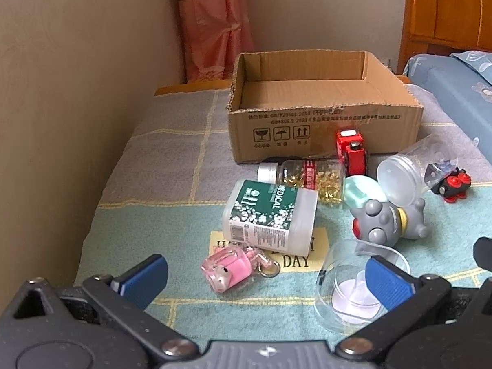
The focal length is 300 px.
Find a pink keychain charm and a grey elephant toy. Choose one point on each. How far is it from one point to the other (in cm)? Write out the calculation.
Pink keychain charm: pixel (230, 264), depth: about 26.1 cm
Grey elephant toy: pixel (380, 223), depth: about 26.7 cm
Difference across the image: about 14.1 cm
Depth difference = 26.7 - 26.1 = 0.6 cm
Distance = sqrt(difference across the image^2 + depth difference^2) = sqrt(14.1^2 + 0.6^2) = 14.1 cm
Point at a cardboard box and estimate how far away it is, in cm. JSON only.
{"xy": [335, 96], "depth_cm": 50.9}
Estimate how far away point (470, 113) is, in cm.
74.6
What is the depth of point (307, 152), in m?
0.39
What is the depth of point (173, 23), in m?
0.87
